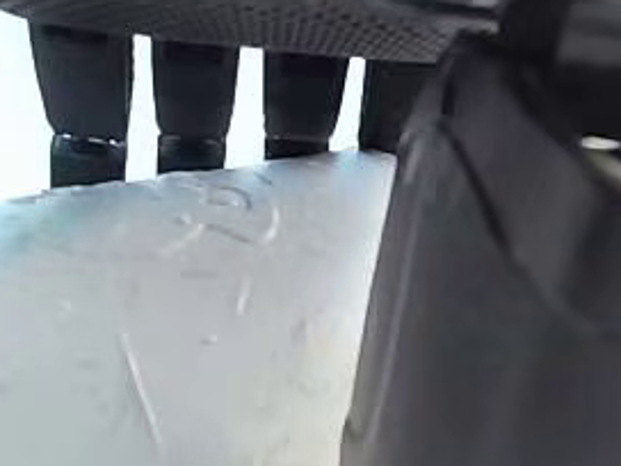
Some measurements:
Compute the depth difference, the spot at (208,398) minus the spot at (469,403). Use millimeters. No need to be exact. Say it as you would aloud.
thirty-six millimetres

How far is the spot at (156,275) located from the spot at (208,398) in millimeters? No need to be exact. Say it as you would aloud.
nineteen millimetres

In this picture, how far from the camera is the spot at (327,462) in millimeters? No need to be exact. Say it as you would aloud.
one hundred millimetres

